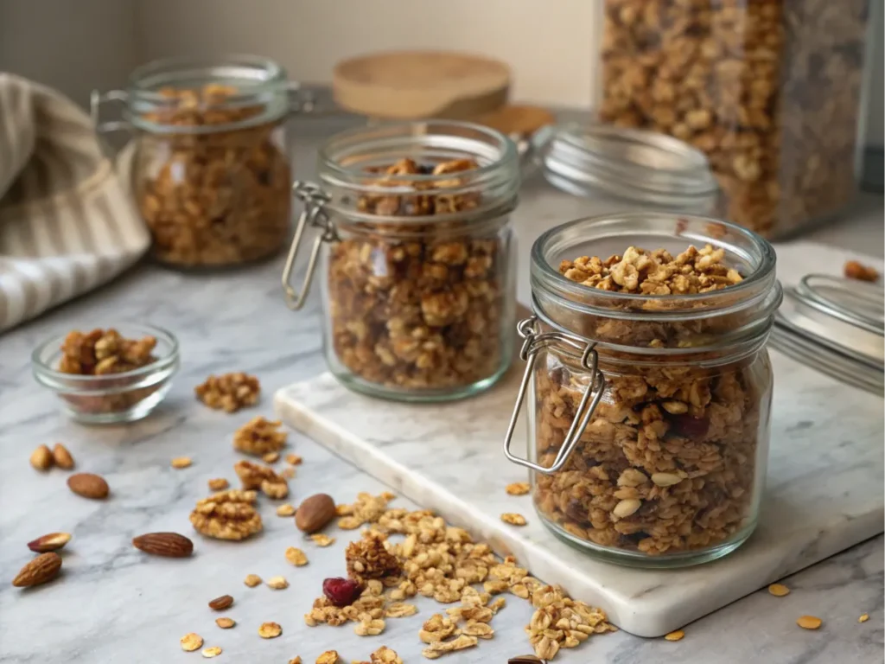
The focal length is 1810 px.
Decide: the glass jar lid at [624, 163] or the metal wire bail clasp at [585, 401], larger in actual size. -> Going with the glass jar lid.
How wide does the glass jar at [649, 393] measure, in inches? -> It's about 3.7 inches across.
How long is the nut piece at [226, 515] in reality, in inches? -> Roughly 1.1 inches.
